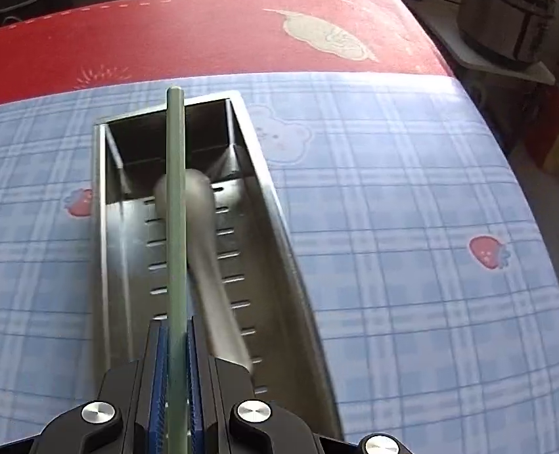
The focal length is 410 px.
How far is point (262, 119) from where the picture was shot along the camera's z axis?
0.295m

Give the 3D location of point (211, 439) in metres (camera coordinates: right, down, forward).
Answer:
(-0.011, 0.041, 0.070)

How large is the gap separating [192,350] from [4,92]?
14.62 inches

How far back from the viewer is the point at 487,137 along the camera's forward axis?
0.979 feet

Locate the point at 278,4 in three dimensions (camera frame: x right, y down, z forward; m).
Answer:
(0.012, -0.249, 0.413)

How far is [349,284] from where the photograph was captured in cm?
22.2

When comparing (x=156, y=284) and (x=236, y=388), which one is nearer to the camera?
(x=236, y=388)

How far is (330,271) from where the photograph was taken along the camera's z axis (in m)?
0.226

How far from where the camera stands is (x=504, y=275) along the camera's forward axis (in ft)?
0.749

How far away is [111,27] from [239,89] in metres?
0.196

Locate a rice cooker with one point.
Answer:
(506, 12)

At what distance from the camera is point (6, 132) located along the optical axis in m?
0.285

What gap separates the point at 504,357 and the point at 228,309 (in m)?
0.161

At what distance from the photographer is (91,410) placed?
69mm

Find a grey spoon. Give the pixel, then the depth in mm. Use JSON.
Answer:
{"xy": [208, 254], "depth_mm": 216}

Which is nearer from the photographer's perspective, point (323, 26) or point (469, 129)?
point (469, 129)

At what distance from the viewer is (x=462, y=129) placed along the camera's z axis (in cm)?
30.2

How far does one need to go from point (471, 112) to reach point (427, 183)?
0.107m

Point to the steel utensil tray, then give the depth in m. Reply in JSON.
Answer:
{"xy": [280, 261], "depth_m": 0.185}

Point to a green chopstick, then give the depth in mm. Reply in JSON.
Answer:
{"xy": [175, 209], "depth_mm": 131}
